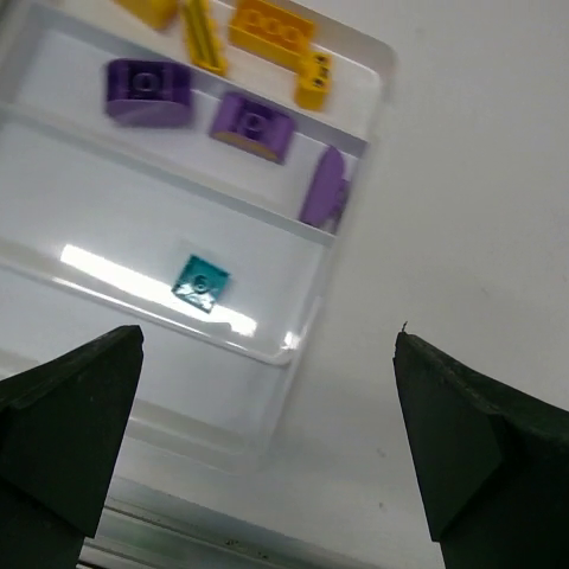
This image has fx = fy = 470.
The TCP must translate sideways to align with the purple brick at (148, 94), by 9.0 centimetres to the left.
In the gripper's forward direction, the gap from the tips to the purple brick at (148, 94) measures 22.6 centimetres.
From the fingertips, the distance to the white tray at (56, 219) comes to 26.1 centimetres.
